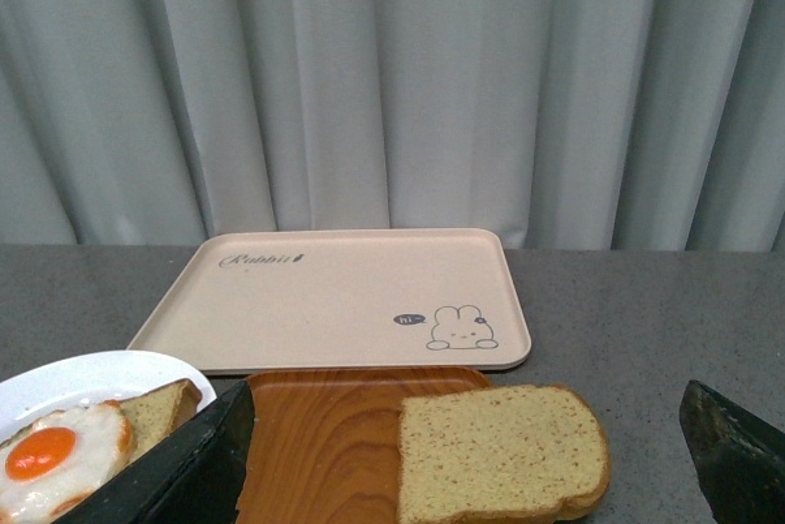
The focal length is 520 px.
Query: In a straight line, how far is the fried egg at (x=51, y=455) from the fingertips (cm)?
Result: approx 34.1 centimetres
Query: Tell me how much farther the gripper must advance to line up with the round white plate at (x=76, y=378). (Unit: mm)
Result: 252 millimetres.
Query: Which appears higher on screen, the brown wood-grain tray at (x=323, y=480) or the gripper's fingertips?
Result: In the picture, the gripper's fingertips appear higher than the brown wood-grain tray at (x=323, y=480).
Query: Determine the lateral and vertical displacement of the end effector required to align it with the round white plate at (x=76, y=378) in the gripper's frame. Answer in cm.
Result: To line the gripper up with the round white plate at (x=76, y=378) in its own frame, it should move 29.2 centimetres left and 21.9 centimetres down.
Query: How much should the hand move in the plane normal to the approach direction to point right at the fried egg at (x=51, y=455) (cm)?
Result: To line the gripper up with the fried egg at (x=51, y=455) in its own frame, it should move 24.0 centimetres left and 19.2 centimetres down.
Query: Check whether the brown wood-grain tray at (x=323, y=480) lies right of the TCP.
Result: no
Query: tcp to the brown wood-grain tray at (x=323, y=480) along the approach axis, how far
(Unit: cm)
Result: Roughly 16.8 centimetres ahead of the tips.
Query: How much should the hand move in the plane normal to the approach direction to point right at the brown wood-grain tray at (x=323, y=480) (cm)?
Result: Move the gripper 7.3 centimetres left and 23.8 centimetres down.
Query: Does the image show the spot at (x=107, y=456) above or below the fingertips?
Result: In the image, the spot at (x=107, y=456) is below the fingertips.
